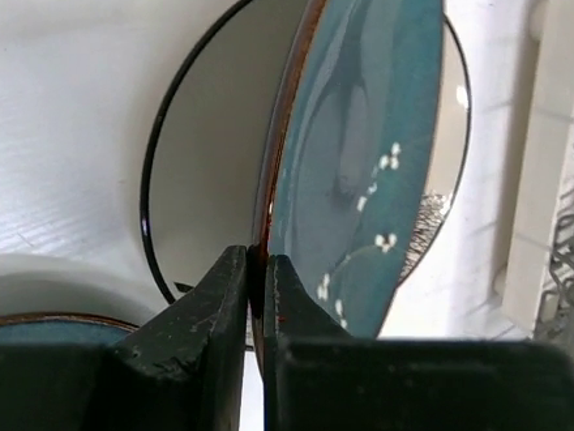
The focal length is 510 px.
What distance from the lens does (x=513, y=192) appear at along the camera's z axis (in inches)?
16.77

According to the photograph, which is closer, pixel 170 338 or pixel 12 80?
pixel 170 338

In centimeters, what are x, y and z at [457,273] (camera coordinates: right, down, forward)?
(13.9, 4.7, 42.3)

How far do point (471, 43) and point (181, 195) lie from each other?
213 mm

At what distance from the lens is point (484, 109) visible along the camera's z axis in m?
0.362

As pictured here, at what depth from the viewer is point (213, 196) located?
25.8cm

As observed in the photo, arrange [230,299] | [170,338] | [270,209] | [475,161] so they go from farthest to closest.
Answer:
[475,161] → [270,209] → [230,299] → [170,338]

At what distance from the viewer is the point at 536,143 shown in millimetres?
369

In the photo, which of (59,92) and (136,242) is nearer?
(59,92)

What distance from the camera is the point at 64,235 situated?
225mm

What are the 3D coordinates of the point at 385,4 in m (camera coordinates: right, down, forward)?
(0.041, -0.088, 0.213)

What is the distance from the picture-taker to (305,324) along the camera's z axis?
0.296 ft

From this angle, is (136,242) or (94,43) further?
(136,242)

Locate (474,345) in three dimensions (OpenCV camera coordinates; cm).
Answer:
(1.3, 0.9, 3.5)

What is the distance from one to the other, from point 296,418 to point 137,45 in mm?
209

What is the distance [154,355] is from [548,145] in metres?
0.359

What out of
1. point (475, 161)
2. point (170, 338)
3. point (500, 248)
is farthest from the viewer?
point (500, 248)

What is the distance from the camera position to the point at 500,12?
0.333 metres

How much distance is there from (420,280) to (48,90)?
29.5cm

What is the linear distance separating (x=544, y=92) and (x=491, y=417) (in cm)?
37.1

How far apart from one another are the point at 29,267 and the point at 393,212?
7.42 inches

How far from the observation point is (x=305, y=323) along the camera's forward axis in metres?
0.091

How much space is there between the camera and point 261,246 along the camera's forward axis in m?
0.137
